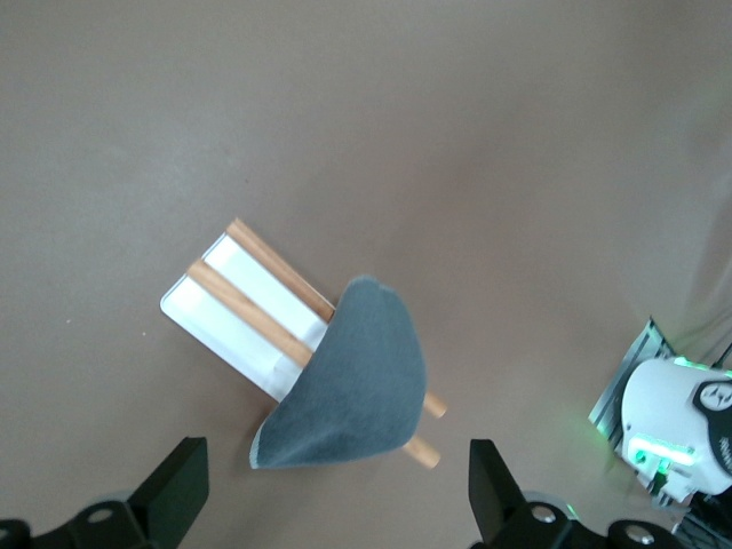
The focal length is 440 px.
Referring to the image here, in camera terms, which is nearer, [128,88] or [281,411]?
[281,411]

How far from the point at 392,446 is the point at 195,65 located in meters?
0.376

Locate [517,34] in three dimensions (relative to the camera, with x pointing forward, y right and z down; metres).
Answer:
(0.577, 0.194, -0.321)

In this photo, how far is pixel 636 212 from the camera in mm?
664

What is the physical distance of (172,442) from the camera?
0.386m

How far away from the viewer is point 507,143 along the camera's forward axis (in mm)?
561

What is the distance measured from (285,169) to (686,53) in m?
0.732

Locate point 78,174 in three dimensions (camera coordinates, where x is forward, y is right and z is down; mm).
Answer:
(365, -242, -87)

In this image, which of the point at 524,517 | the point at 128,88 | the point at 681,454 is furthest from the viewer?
the point at 681,454

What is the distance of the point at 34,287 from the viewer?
34.9 centimetres

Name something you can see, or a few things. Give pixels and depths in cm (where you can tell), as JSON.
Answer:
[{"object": "rack", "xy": [230, 310]}, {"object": "towel", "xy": [349, 390], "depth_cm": 30.9}]

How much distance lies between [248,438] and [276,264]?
0.186 m

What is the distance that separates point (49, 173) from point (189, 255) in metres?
0.124

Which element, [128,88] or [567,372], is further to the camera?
[567,372]

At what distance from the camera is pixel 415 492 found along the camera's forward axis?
48.6 centimetres

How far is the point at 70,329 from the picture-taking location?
1.174ft

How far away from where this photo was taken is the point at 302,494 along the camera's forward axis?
1.420 ft

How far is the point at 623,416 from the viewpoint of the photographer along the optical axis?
620mm
